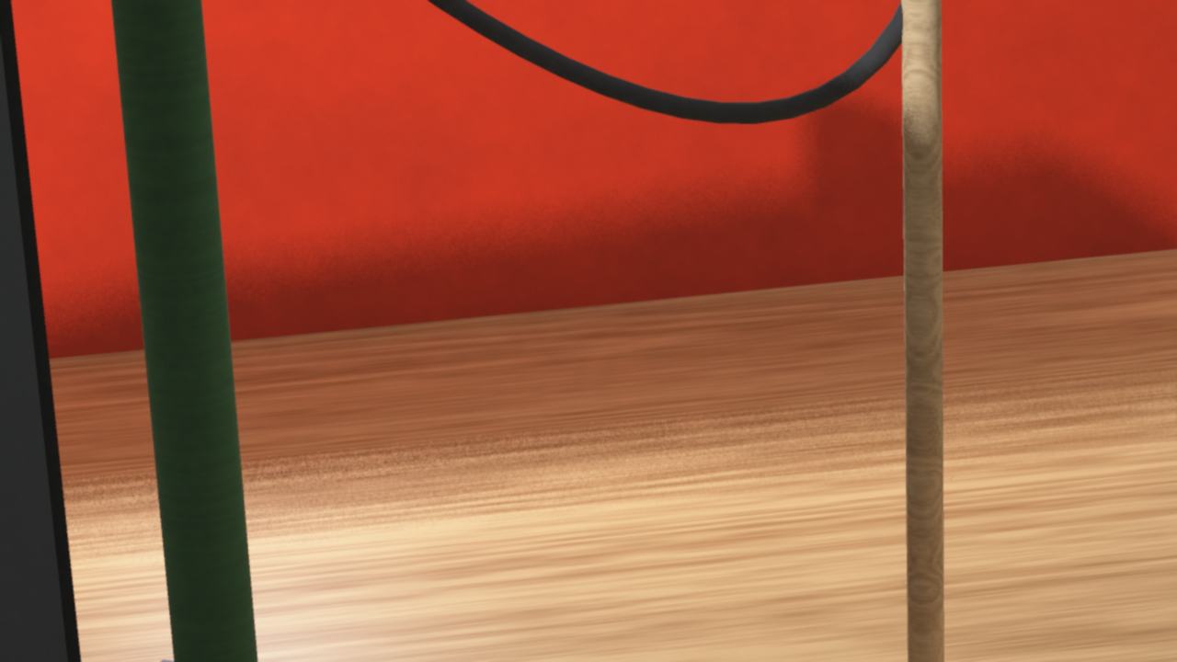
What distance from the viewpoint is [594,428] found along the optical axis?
1516 millimetres

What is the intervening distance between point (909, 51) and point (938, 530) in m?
0.162

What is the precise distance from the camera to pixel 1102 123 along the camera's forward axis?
5.498ft

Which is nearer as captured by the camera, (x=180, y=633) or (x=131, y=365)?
(x=180, y=633)

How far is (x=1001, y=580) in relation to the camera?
134.8 centimetres

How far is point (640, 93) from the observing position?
1072 millimetres

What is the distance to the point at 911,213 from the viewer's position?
1054mm

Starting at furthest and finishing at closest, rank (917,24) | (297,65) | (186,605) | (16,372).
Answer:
(297,65), (186,605), (917,24), (16,372)

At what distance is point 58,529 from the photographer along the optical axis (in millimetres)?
756

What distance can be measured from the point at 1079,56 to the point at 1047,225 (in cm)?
8.8

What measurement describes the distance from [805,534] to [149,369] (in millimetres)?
350

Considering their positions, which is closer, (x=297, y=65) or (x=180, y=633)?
(x=180, y=633)

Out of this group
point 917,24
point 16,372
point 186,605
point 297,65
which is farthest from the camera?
point 297,65

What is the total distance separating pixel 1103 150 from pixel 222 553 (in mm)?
658

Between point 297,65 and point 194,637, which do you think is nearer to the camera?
point 194,637

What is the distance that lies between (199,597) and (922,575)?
25.9 centimetres

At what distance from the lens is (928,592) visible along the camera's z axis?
1.099m

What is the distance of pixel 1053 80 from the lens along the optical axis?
1663 millimetres

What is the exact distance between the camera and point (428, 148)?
1.622 m

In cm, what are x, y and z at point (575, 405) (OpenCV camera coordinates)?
(-0.6, 3.4, 154.2)

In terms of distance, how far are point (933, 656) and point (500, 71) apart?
579 millimetres

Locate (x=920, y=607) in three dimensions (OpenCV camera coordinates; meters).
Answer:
(0.109, 0.091, 1.102)

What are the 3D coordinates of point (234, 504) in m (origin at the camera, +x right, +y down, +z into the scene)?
(-0.124, 0.061, 1.174)
